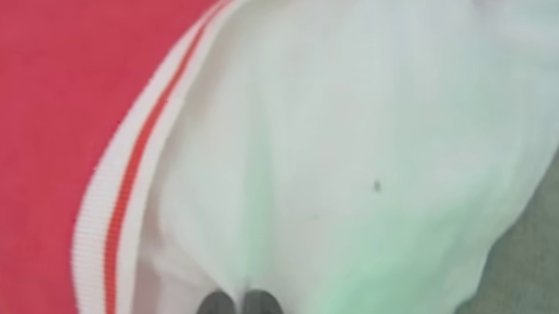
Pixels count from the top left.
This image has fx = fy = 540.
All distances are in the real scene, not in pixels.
dist the spot at pixel (78, 122) to the spot at pixel (498, 293)? A rough figure will do. Write numbers in words. -> twelve centimetres
Guess how far the spot at pixel (78, 122) is from the lens. A rough figure will do. Write numbers in words. -> fourteen centimetres
How far back from the lens is the spot at pixel (29, 303)? A rough figure will do. Write numbers in words. -> thirteen centimetres
How much distance separates the camera from the spot at pixel (132, 37)? A rough figure will do. Write numbers in words. -> fourteen centimetres
How far away from the viewer does the spot at pixel (59, 51) sit? A rough figure will do. Write numbers in words. -> fourteen centimetres
